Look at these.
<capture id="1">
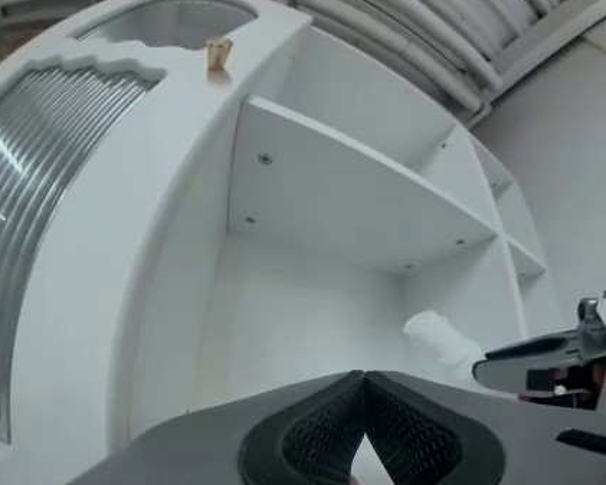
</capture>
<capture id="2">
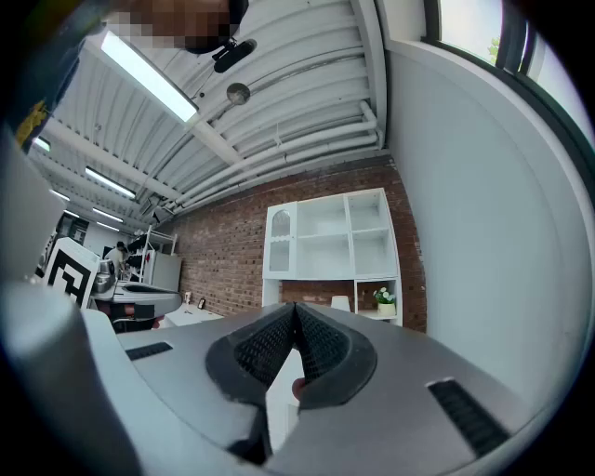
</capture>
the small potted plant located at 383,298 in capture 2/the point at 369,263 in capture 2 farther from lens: The point at 369,263 in capture 2.
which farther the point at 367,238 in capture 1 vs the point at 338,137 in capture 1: The point at 367,238 in capture 1.
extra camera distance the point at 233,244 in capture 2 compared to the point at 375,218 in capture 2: 62.8 centimetres.
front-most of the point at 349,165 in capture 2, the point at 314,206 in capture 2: The point at 314,206 in capture 2.
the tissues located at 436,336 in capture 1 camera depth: 17.0 centimetres.
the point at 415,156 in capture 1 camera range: 51.3 centimetres.
